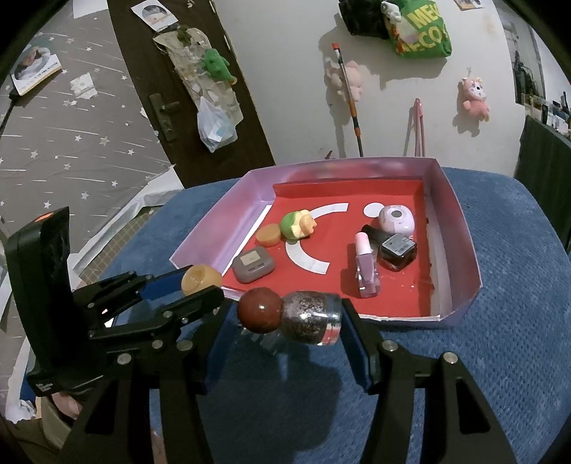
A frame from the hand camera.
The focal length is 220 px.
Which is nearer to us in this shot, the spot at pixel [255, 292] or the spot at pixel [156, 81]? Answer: the spot at pixel [255, 292]
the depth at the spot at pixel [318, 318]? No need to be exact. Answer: 103 mm
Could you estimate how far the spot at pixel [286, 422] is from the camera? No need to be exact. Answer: 144 mm
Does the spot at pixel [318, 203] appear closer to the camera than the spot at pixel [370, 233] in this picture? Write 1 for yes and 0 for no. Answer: 0
